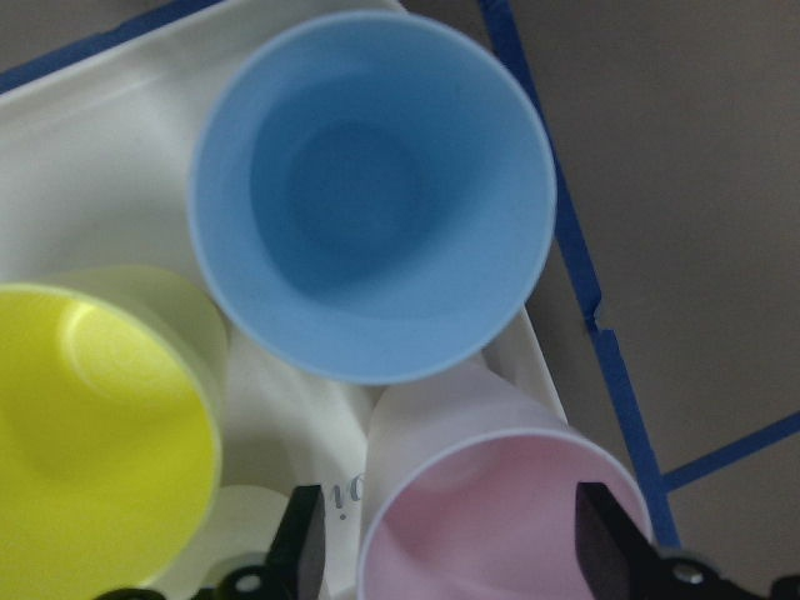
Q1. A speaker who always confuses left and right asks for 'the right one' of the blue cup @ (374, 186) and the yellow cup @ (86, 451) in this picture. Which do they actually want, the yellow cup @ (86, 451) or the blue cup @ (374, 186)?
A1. The yellow cup.

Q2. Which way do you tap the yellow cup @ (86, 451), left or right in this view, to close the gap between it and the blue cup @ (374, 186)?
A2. Right.

